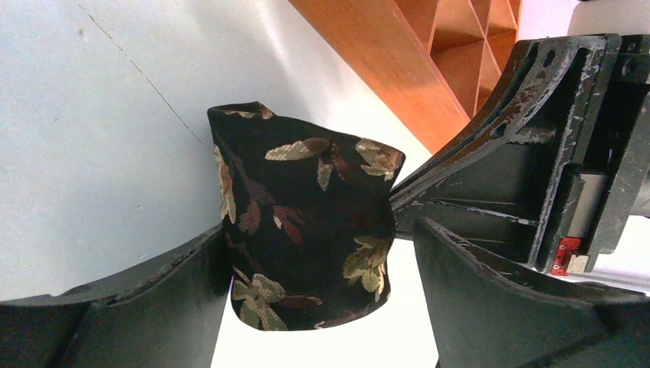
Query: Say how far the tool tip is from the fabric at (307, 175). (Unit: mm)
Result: 40
